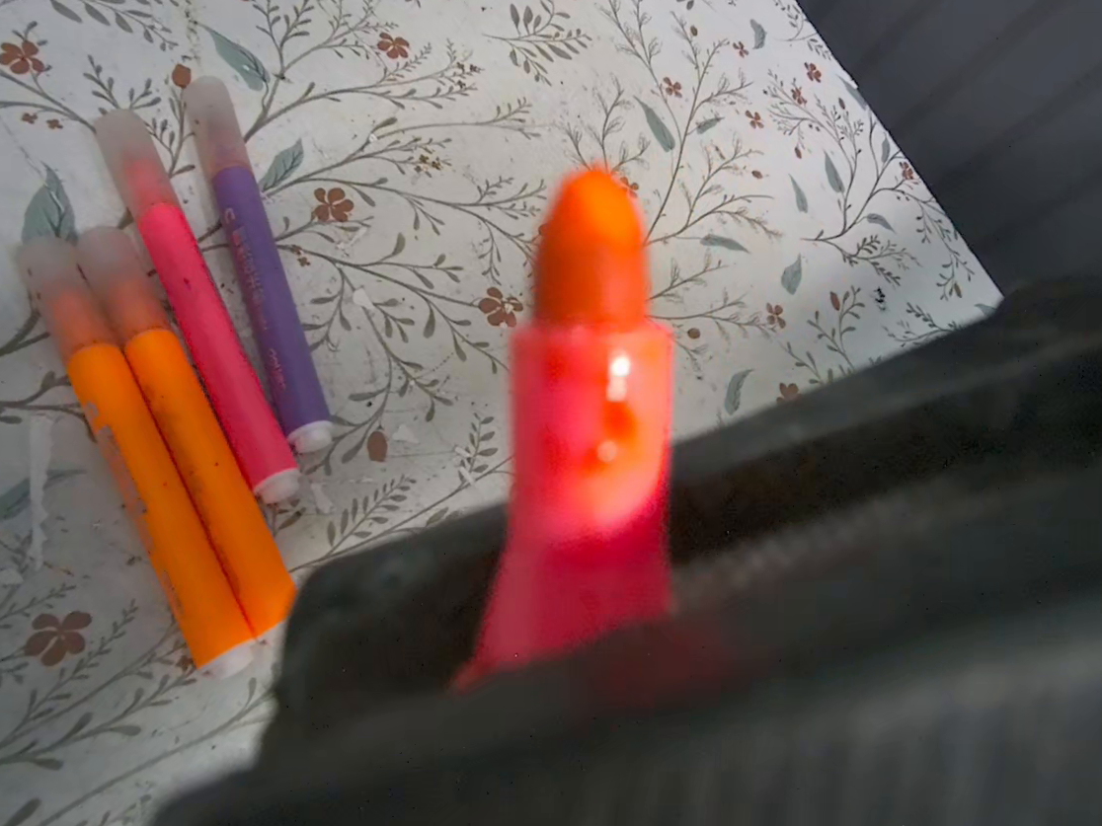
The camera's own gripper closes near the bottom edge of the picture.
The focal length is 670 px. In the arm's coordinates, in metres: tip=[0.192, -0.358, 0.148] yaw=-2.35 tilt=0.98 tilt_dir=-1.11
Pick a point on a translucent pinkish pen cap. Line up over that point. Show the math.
Translucent pinkish pen cap: pixel (124, 138)
Going straight down, the gripper lands at: (361, 775)
Gap right in the image ≈ -0.103 m
Gap up in the image ≈ 0.178 m
Image right, in the arm's axes = (cos(yaw), sin(yaw)) = (cos(-2.35), sin(-2.35)) = (-0.703, -0.711)
Image up, in the arm's axes = (-sin(yaw), cos(yaw)) = (0.711, -0.703)
Move = gap right × image right + gap up × image up = -0.103 × (-0.703, -0.711) + 0.178 × (0.711, -0.703) = (0.199, -0.052) m
Goal = tip + move = (0.192, -0.358) + (0.199, -0.052) = (0.391, -0.410) m
Distance to move = √(0.199² + (-0.052)²) = 0.206 m
Lined up already (within 0.02 m)? 0.206 ≥ 0.02, so no
